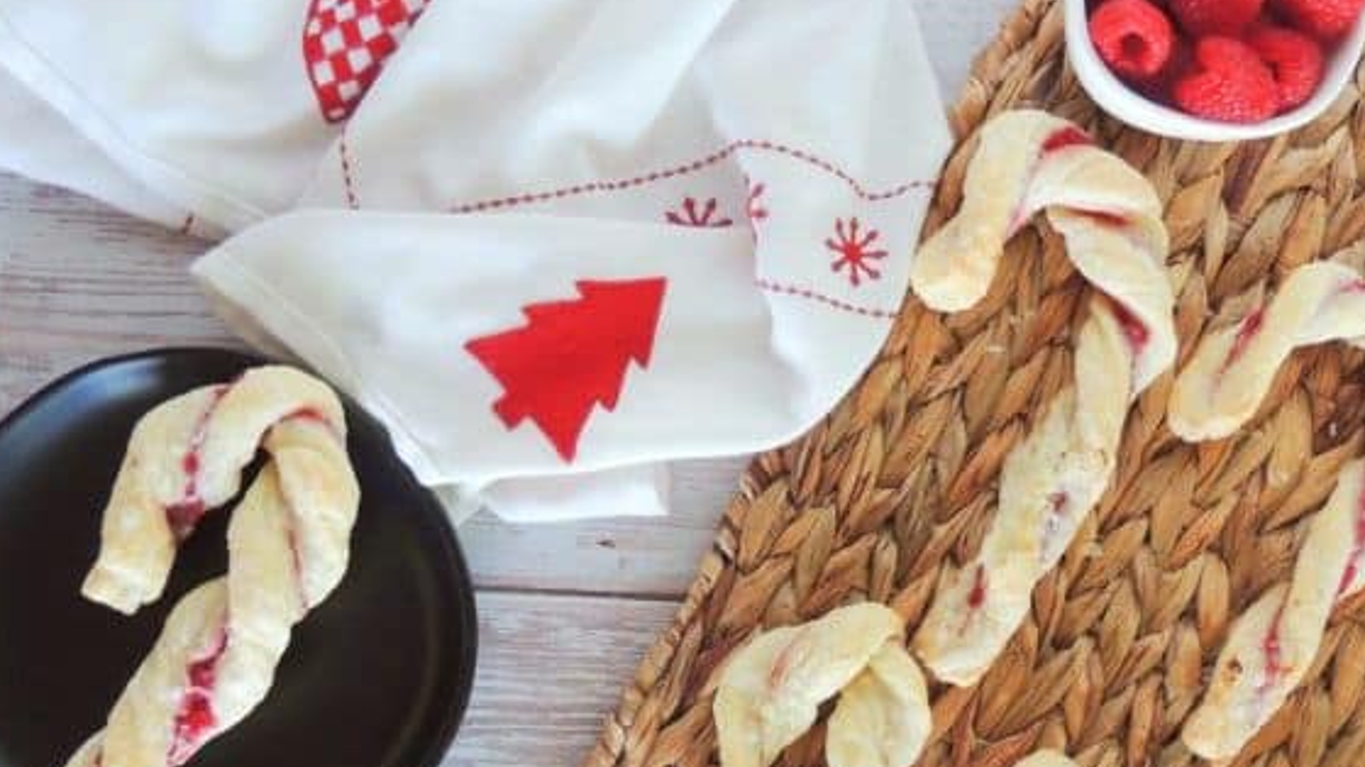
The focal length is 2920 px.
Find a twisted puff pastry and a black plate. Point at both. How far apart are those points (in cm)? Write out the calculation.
Twisted puff pastry: at (1104, 360), depth ≈ 87.6 cm
Black plate: at (84, 653), depth ≈ 86.4 cm
Difference across the image ≈ 31.5 cm
Depth difference = 87.6 - 86.4 = 1.2 cm
Distance = √(difference across the image² + depth difference²) = √(31.5² + 1.2²) = 31.5 cm
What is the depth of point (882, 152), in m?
0.89
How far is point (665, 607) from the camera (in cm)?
91.8
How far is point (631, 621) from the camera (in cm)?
91.7
